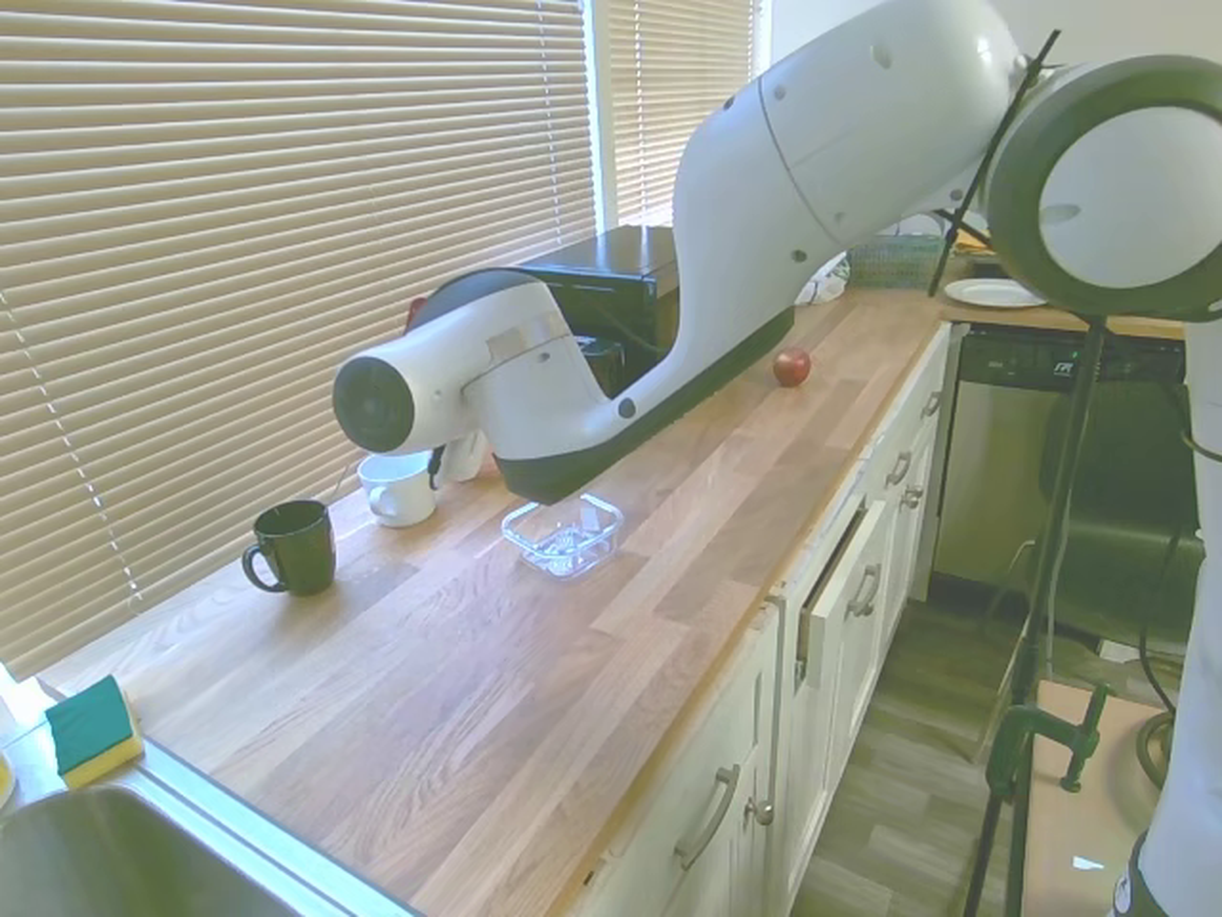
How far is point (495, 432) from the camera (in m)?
0.571
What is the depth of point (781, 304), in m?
0.460
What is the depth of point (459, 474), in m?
0.737
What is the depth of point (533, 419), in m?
0.551
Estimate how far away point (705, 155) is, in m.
0.419
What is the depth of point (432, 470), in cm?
70.9
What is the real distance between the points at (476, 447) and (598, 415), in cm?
25.0
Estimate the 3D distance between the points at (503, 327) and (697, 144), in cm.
19.3
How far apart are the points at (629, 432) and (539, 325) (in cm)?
10.6
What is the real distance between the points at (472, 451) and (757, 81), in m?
0.448
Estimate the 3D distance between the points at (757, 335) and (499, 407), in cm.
20.1
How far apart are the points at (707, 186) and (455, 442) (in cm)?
38.6
